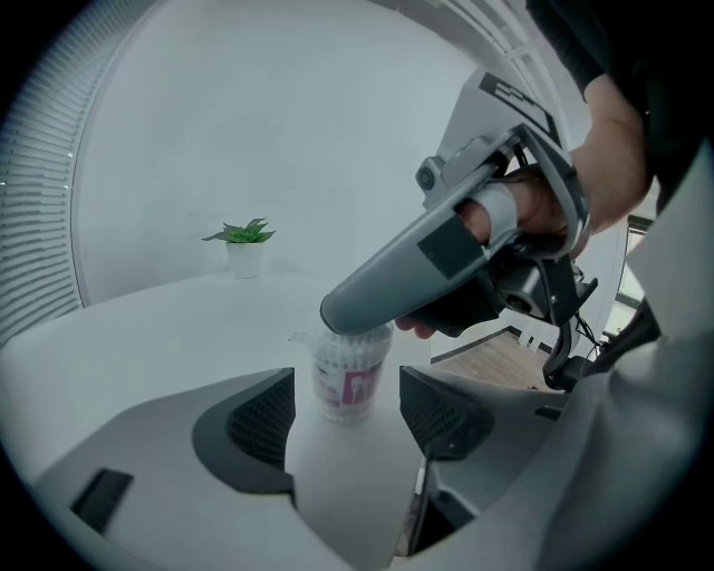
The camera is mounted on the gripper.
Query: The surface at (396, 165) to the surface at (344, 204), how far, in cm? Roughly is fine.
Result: roughly 32 centimetres
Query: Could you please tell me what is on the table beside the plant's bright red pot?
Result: The plant's pot is white, not red.
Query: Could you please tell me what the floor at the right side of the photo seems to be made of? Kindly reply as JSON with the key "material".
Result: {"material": "wood or wood-look flooring"}
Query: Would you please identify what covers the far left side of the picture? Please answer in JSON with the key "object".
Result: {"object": "window blinds"}
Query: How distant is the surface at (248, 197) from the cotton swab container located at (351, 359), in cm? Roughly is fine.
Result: Roughly 68 centimetres in a straight line.
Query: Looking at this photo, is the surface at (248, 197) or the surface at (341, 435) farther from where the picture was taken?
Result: The surface at (248, 197) is the farther one.
